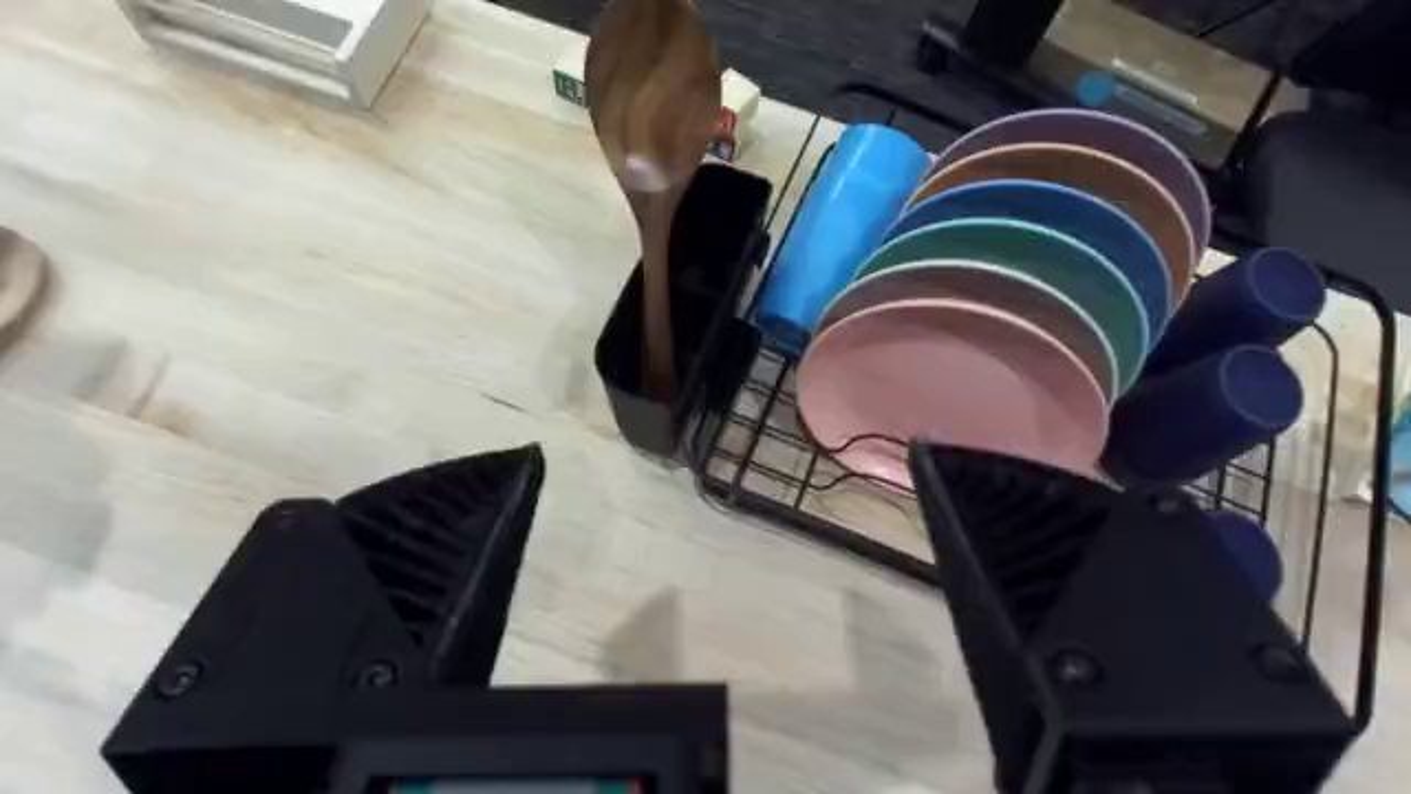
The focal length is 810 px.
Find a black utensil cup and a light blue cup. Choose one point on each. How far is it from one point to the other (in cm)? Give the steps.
Black utensil cup: pixel (717, 230), depth ≈ 51.4 cm
Light blue cup: pixel (874, 168), depth ≈ 52.5 cm
Offset across the image ≈ 11.0 cm
Depth offset = 52.5 - 51.4 = 1.1 cm
Distance = √(offset across the image² + depth offset²) = √(11.0² + 1.1²) = 11.1 cm
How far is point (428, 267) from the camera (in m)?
0.567
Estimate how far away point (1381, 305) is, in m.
0.546
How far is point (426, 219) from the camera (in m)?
0.581
